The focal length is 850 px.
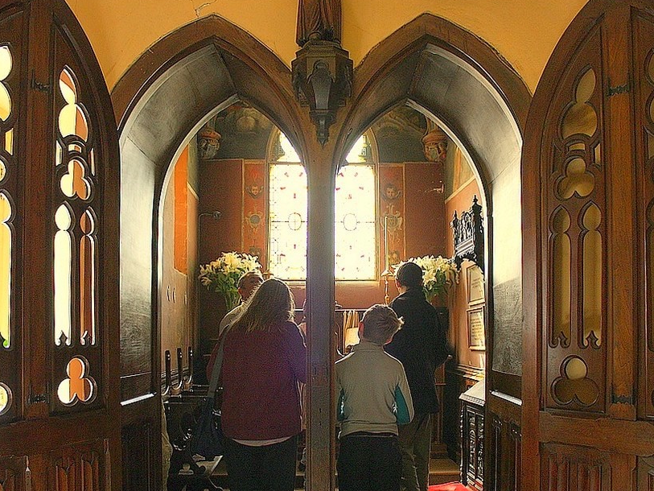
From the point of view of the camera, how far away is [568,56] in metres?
3.71

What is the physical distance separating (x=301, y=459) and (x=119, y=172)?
175 inches

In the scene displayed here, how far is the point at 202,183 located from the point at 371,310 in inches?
269

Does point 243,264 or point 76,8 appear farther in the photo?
point 243,264

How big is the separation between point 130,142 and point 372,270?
265 inches

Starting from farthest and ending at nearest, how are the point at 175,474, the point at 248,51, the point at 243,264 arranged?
the point at 243,264, the point at 175,474, the point at 248,51

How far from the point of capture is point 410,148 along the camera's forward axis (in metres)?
10.8

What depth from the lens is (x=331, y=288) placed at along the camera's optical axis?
13.0ft

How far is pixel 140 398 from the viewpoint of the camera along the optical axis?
446cm

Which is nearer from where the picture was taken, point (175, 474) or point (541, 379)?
point (541, 379)

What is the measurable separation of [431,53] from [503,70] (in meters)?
0.40

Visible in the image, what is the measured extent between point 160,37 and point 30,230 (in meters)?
1.18

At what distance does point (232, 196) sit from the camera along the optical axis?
10.7 metres

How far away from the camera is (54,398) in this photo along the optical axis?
11.1 ft

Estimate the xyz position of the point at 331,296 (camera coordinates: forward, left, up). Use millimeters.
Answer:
(3946, -19, -237)

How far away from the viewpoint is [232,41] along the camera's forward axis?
13.1 feet

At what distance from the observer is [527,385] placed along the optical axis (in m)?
3.75

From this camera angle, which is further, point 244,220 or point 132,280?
point 244,220

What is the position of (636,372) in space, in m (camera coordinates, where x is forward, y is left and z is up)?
(3.40, -1.24, -0.51)

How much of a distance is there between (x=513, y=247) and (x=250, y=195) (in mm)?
6655

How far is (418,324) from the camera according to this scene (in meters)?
4.83

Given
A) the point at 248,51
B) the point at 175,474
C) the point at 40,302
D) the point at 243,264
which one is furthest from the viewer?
the point at 243,264

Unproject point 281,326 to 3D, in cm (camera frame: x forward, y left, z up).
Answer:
(387, 20, -37)
